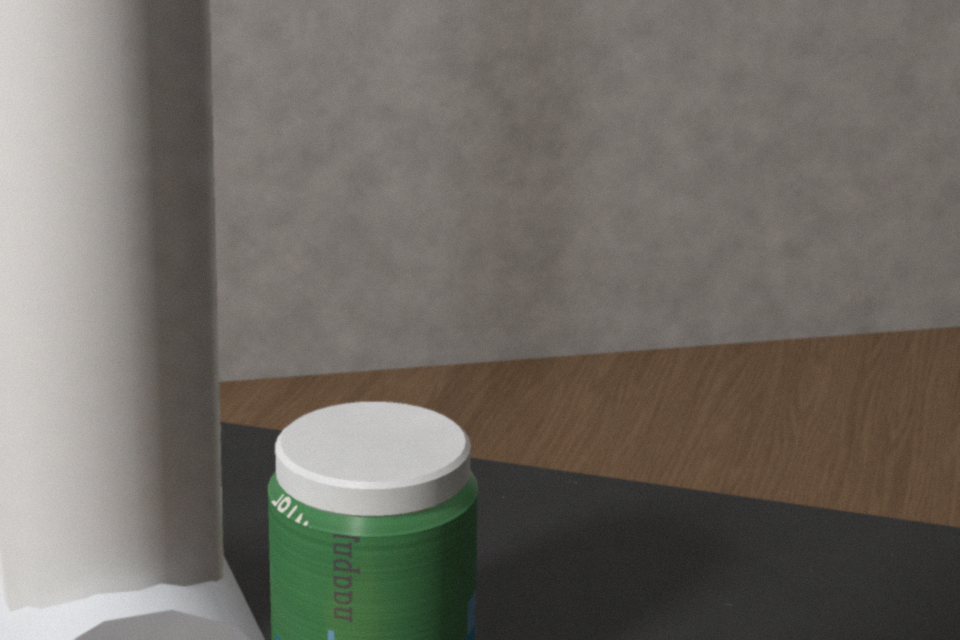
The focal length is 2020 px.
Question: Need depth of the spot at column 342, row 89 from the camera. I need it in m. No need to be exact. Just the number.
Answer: 3.20

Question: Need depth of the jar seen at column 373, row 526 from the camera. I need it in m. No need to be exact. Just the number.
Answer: 0.75

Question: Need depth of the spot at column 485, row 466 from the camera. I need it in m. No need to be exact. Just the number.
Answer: 1.02

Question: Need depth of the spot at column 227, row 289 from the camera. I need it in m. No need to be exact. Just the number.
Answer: 3.28

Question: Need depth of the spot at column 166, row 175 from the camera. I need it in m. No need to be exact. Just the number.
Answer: 0.48

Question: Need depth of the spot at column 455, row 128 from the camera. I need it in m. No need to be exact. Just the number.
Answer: 3.26

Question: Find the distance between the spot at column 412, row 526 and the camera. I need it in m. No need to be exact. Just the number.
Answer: 0.76

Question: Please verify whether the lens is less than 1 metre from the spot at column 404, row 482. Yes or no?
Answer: Yes

